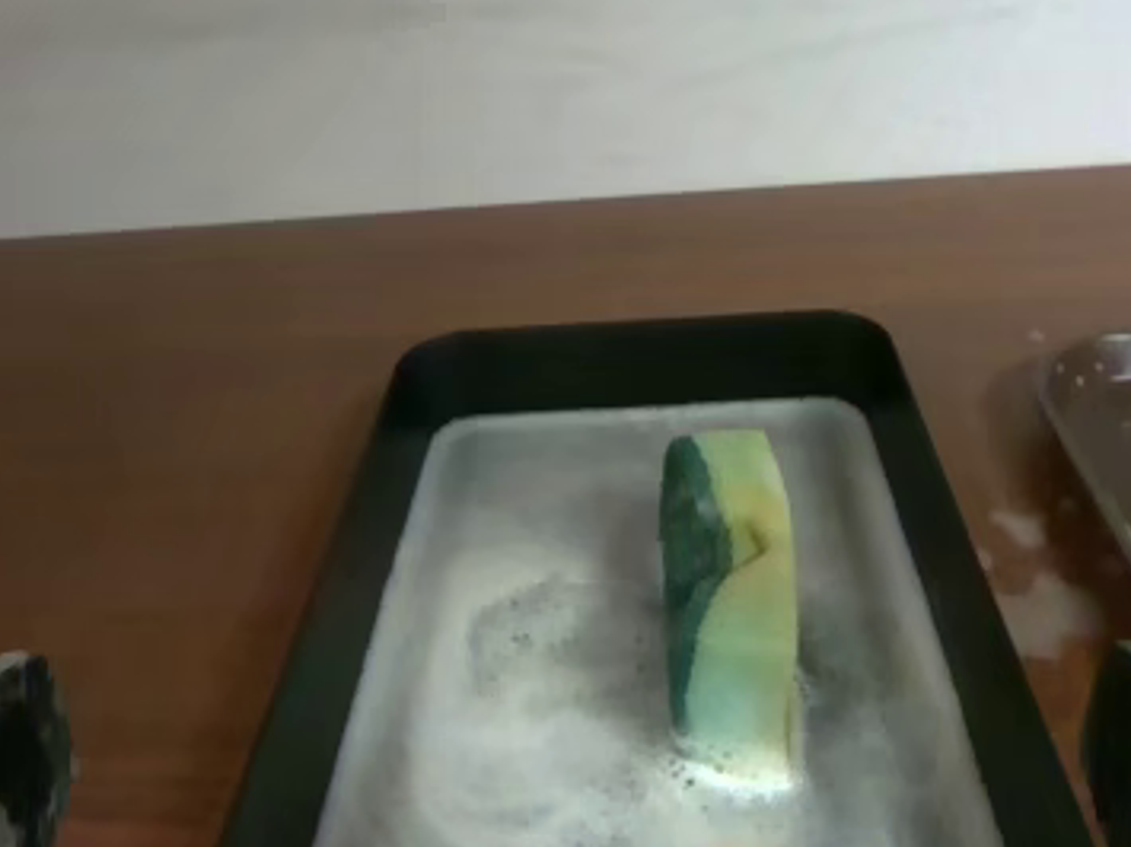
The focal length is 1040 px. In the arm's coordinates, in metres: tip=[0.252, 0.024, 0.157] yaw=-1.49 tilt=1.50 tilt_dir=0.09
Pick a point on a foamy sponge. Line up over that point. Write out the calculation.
Foamy sponge: at (724, 514)
Where the gripper would land: below the picture
Gap right in the picture: about 0.031 m
Gap up in the picture: about 0.169 m
Picture right, in the arm's axes = (cos(yaw), sin(yaw)) = (cos(-1.49), sin(-1.49)) = (0.081, -0.997)
Picture up, in the arm's axes = (-sin(yaw), cos(yaw)) = (0.997, 0.081)
Move = gap right * picture right + gap up * picture up = 0.031 * (0.081, -0.997) + 0.169 * (0.997, 0.081) = (0.171, -0.017) m
Goal = tip + move = (0.252, 0.024) + (0.171, -0.017) = (0.423, 0.007) m
Length of the move = sqrt(0.171^2 + (-0.017)^2) = 0.172 m
Lined up before the move (within 0.02 m)? 0.172 >= 0.02, so no
